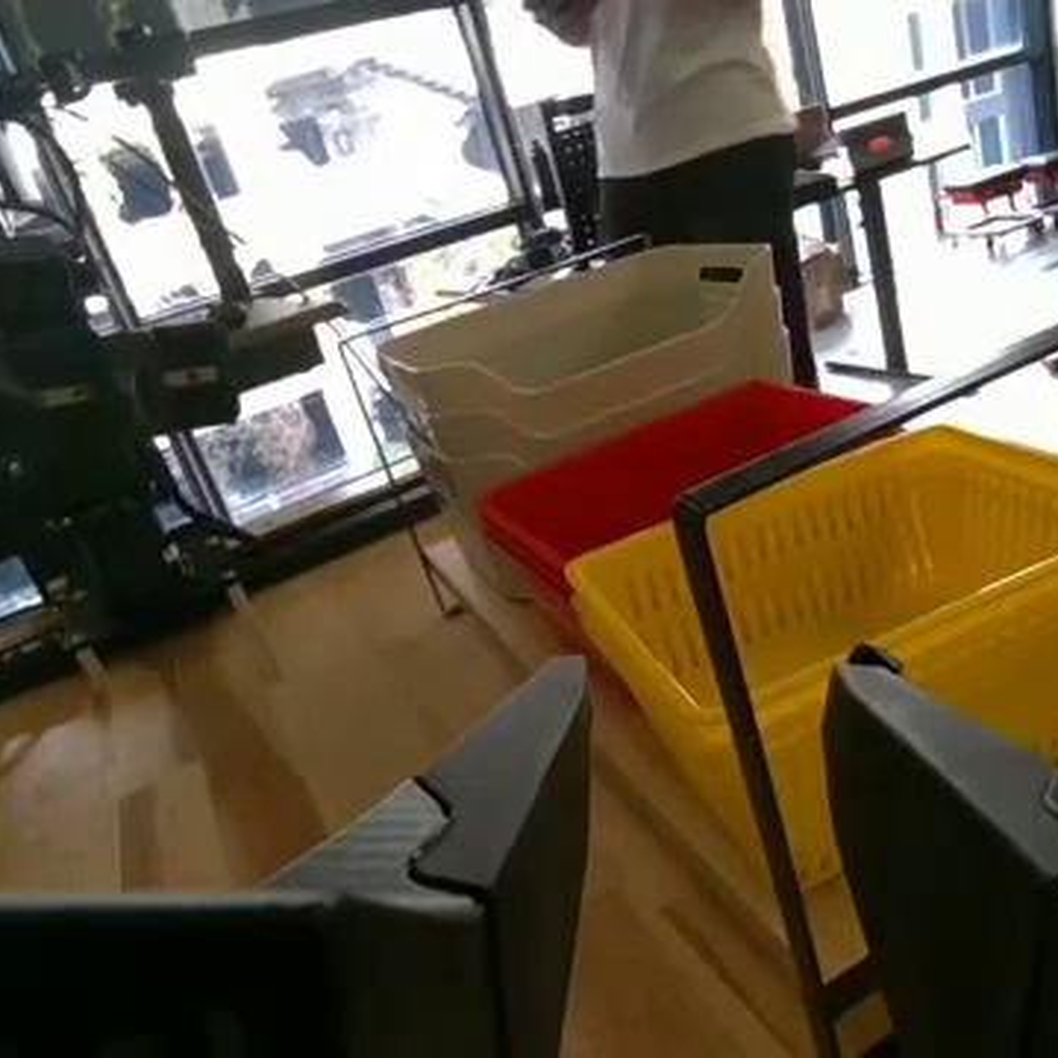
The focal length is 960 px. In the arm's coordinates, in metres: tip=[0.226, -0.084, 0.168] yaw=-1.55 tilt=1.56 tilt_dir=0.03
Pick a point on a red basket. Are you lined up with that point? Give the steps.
Red basket: pixel (595, 498)
Going straight down, the gripper lands: below the picture
Error right in the picture ~ -0.048 m
Error up in the picture ~ 0.326 m
Picture right, in the arm's axes = (cos(yaw), sin(yaw)) = (cos(-1.55), sin(-1.55)) = (0.021, -1.000)
Picture up, in the arm's axes = (-sin(yaw), cos(yaw)) = (1.000, 0.021)
Move = error right * picture right + error up * picture up = -0.048 * (0.021, -1.000) + 0.326 * (1.000, 0.021) = (0.325, 0.055) m
Goal = tip + move = (0.226, -0.084) + (0.325, 0.055) = (0.551, -0.029) m
Length of the move = sqrt(0.325**2 + 0.055**2) = 0.330 m
Lined up (within 0.02 m)? 0.330 >= 0.02, so no
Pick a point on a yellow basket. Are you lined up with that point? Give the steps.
Yellow basket: pixel (1027, 612)
Going straight down, the gripper lands: below the picture
Error right in the picture ~ 0.080 m
Error up in the picture ~ 0.139 m
Picture right, in the arm's axes = (cos(yaw), sin(yaw)) = (cos(-1.55), sin(-1.55)) = (0.021, -1.000)
Picture up, in the arm's axes = (-sin(yaw), cos(yaw)) = (1.000, 0.021)
Move = error right * picture right + error up * picture up = 0.080 * (0.021, -1.000) + 0.139 * (1.000, 0.021) = (0.141, -0.077) m
Goal = tip + move = (0.226, -0.084) + (0.141, -0.077) = (0.367, -0.161) m
Length of the move = sqrt(0.141**2 + (-0.077)**2) = 0.161 m
Lined up (within 0.02 m)? 0.161 >= 0.02, so no
